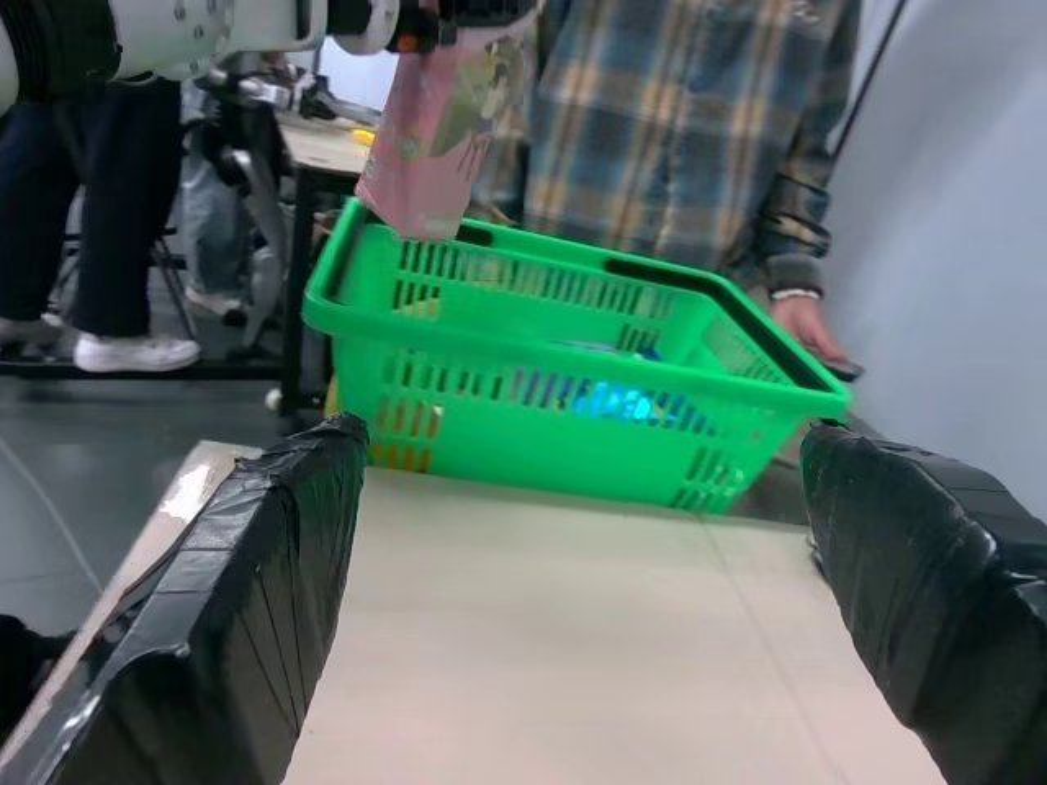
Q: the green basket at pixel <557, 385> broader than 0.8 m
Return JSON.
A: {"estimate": false}
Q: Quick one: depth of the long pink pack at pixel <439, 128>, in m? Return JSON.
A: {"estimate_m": 0.436}
